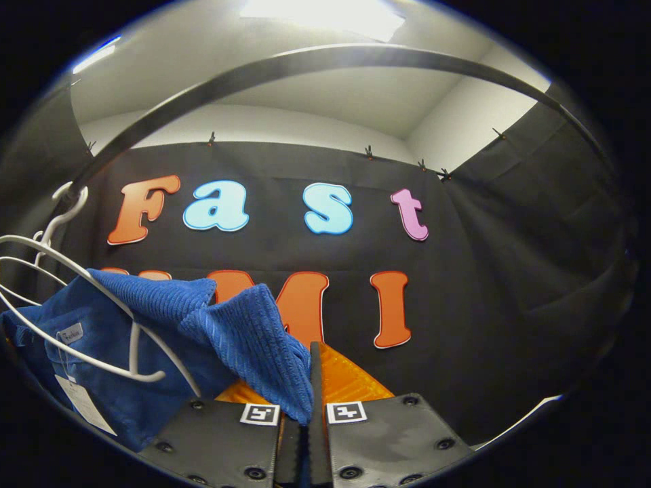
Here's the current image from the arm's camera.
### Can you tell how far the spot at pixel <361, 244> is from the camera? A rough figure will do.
78 cm

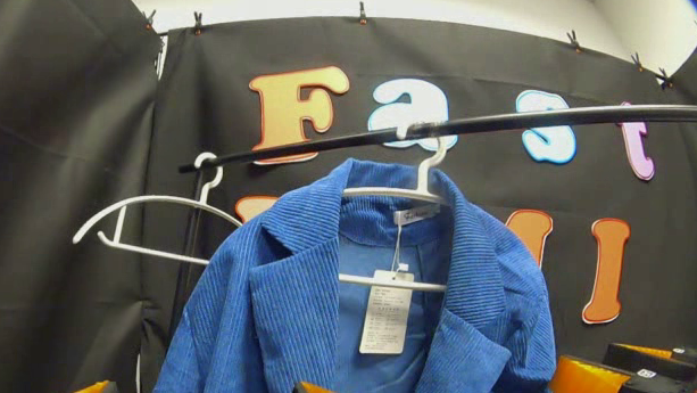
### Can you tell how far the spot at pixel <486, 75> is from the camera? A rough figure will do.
99 cm

